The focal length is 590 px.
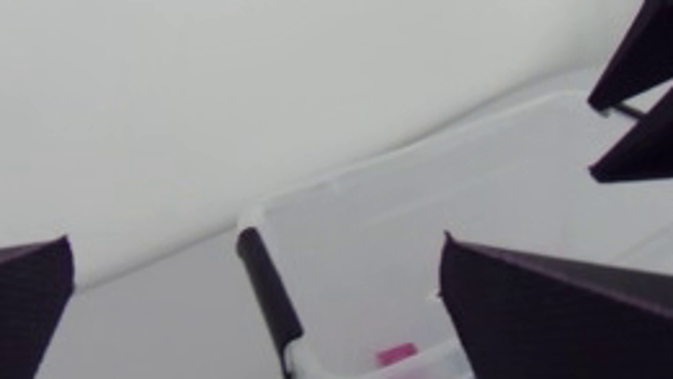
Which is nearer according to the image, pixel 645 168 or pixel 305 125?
pixel 645 168

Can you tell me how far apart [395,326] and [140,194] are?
0.330 m

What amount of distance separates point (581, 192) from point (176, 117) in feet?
1.396

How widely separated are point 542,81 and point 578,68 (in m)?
0.080

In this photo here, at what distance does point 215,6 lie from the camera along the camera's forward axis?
60.6cm

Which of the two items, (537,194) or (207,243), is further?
(207,243)

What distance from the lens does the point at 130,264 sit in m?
0.657

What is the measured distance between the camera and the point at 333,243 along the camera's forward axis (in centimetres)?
40.9

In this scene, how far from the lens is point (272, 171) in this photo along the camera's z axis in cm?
71.9

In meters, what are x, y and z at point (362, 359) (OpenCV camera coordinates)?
(0.024, 0.143, 0.479)

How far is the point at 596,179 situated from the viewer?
287 mm

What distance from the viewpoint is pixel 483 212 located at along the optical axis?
1.467ft

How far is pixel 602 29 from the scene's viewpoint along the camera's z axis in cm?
102.2

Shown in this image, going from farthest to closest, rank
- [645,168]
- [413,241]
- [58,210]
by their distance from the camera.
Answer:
[58,210] → [413,241] → [645,168]

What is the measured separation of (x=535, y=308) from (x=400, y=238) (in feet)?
1.152

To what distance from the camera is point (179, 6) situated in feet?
1.917

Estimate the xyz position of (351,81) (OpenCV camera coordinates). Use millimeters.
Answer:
(21, -137, 738)

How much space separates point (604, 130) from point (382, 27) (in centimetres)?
39.8

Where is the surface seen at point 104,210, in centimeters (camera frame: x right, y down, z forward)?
(-25.7, 2.8, 61.7)

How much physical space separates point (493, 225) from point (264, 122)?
0.335 m

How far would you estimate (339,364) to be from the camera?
47.7 cm

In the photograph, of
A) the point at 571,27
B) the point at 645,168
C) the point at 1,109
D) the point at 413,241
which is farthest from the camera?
the point at 571,27
